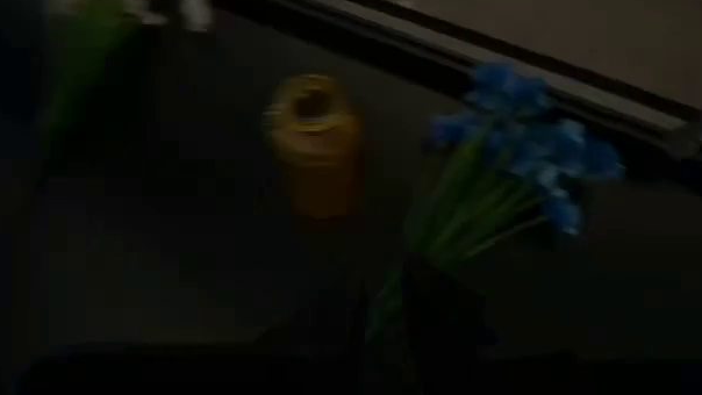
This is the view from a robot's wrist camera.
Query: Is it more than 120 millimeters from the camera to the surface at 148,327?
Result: yes
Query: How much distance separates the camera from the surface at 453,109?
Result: The depth is 315 millimeters.
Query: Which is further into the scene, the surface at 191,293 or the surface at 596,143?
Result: That would be the surface at 596,143.
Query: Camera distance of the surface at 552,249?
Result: I'd estimate 261 millimeters.
